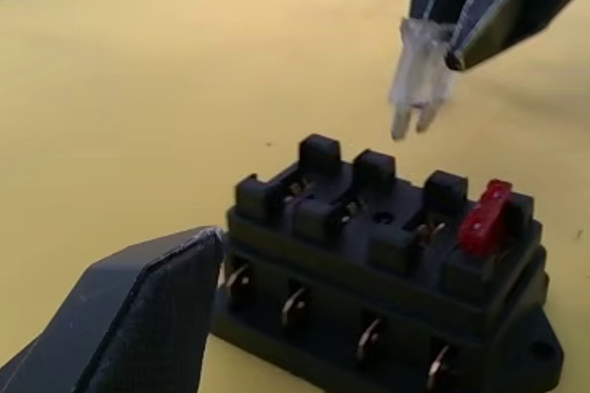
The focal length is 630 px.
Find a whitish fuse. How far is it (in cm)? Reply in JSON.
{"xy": [417, 79], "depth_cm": 11.7}
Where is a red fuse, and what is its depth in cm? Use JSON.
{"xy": [484, 215], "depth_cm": 11.8}
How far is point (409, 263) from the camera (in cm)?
12.3
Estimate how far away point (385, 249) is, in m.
0.123
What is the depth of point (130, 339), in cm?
6.7
